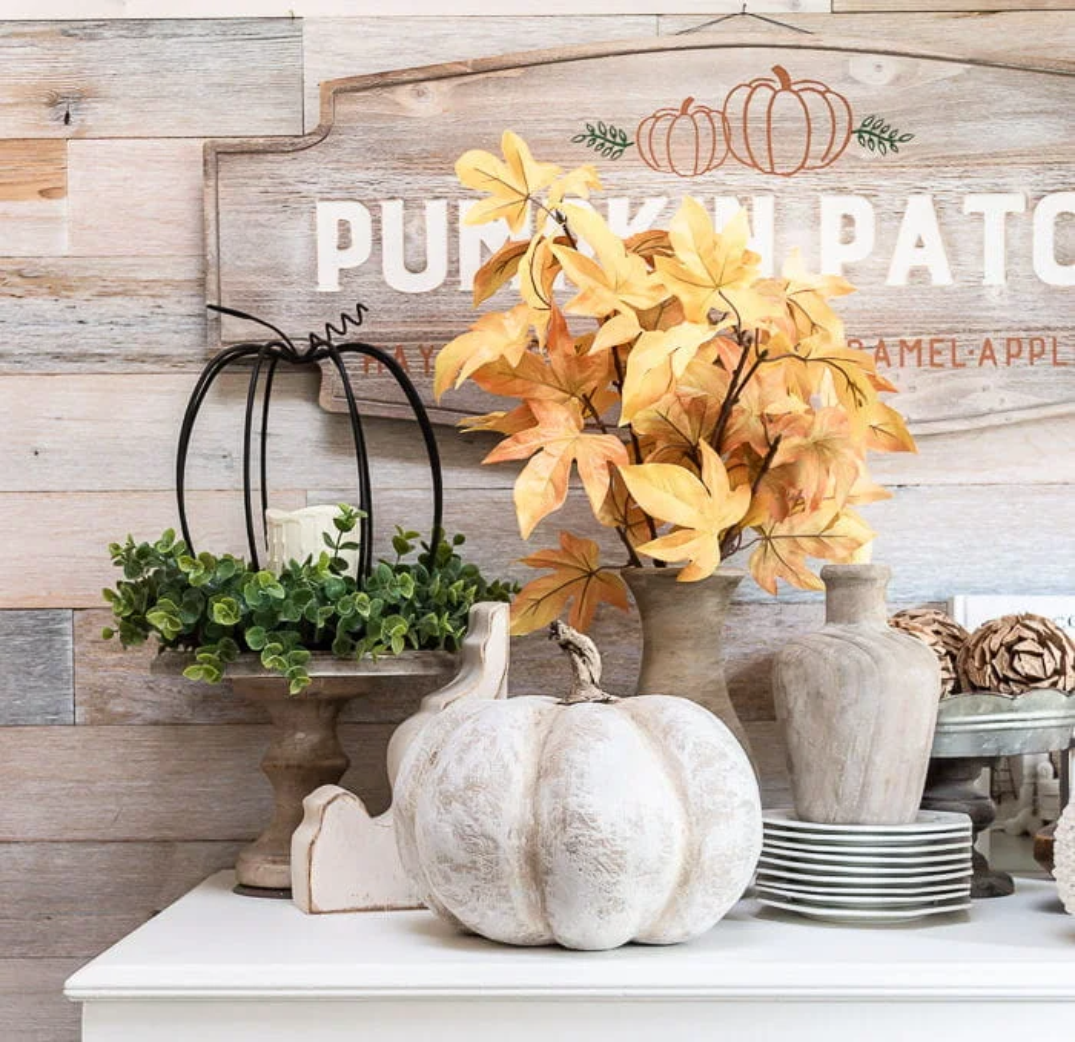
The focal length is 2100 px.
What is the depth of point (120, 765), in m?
1.945
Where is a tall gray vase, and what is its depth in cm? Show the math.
Pixel: (856, 706)
Edge pixels: (853, 565), (859, 823)
Apparent size = √((859 − 853)² + (823 − 565)²) = 258 px
Actual size ≈ 19.8 cm
Distance from the camera = focal length × actual size ÷ apparent size = 2100 × 19.8 ÷ 258 = 161.2 cm
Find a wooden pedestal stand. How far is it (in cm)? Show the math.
Pixel: (312, 740)
Edge pixels: (235, 890), (364, 660)
Apparent size = √((364 − 235)² + (890 − 660)²) = 264 px
Actual size ≈ 22.3 cm
Distance from the camera = focal length × actual size ÷ apparent size = 2100 × 22.3 ÷ 264 = 177.4 cm
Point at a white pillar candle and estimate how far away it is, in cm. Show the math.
Pixel: (303, 536)
Edge pixels: (266, 536), (357, 536)
Apparent size = 357 − 266 = 91 px
Actual size ≈ 7.5 cm
Distance from the camera = focal length × actual size ÷ apparent size = 2100 × 7.5 ÷ 91 = 173.1 cm
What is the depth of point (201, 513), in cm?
195.5
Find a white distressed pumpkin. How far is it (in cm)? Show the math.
Pixel: (579, 815)
Edge pixels: (395, 806), (760, 821)
Apparent size = √((760 − 395)² + (821 − 806)²) = 365 px
Actual size ≈ 26.0 cm
Distance from the camera = focal length × actual size ÷ apparent size = 2100 × 26.0 ÷ 365 = 149.6 cm
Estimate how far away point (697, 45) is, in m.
1.942
